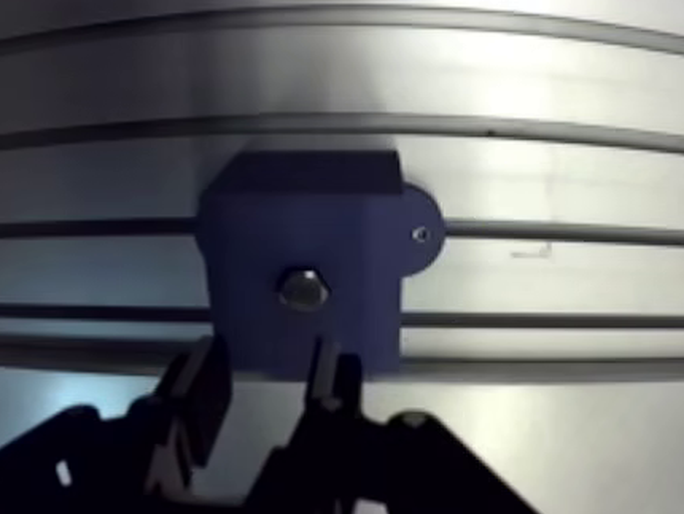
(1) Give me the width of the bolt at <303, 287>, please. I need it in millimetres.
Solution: 19 mm
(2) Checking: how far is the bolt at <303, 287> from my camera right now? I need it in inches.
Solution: 8.9 in
